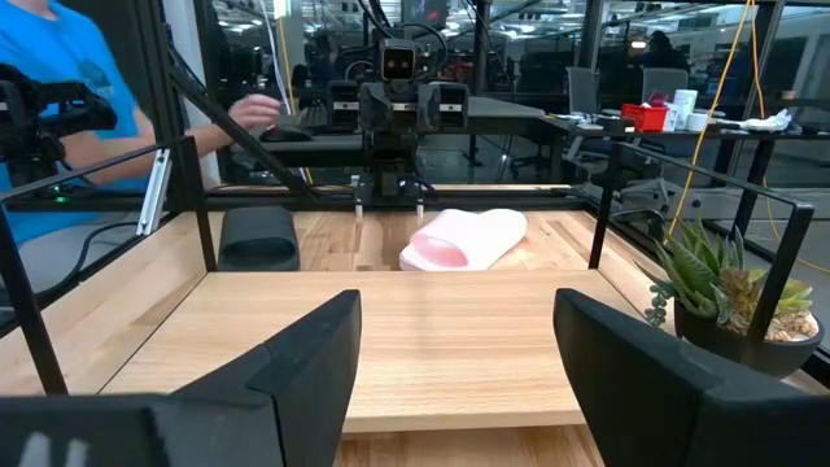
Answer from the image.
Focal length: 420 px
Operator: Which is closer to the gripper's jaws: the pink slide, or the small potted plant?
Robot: The small potted plant.
